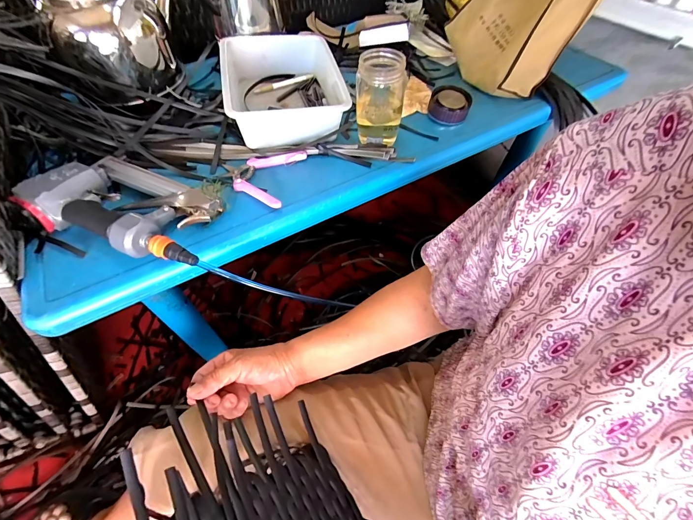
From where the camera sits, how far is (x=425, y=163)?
57.4cm

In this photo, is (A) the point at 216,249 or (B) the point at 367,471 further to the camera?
(A) the point at 216,249

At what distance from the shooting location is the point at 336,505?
337 millimetres

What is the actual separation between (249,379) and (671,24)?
1.068 metres

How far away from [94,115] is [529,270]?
2.112ft

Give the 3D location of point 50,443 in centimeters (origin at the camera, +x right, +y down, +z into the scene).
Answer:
(-67.1, 41.7, 73.2)

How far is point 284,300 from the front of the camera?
95.7 centimetres

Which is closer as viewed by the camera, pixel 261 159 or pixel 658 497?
pixel 658 497

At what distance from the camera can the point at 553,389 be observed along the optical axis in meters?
0.184

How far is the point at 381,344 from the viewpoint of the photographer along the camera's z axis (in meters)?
0.423

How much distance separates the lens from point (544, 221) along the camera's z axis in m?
0.198

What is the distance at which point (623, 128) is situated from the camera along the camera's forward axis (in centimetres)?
16.9

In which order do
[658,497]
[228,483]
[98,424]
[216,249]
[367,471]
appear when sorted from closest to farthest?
[658,497] → [228,483] → [367,471] → [216,249] → [98,424]

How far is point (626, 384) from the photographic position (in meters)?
0.151

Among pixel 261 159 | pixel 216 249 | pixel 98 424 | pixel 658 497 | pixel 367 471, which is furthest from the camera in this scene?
pixel 98 424

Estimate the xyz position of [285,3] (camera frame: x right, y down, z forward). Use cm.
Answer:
(-15.3, -64.1, 83.3)

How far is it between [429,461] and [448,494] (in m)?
0.044

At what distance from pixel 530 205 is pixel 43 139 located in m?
0.770

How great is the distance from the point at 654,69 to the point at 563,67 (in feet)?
0.741

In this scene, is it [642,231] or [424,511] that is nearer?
[642,231]

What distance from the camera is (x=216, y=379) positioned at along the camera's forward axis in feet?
1.217

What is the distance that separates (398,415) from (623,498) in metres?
0.295

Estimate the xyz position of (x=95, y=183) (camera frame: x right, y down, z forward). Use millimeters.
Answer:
(-375, -114, 490)
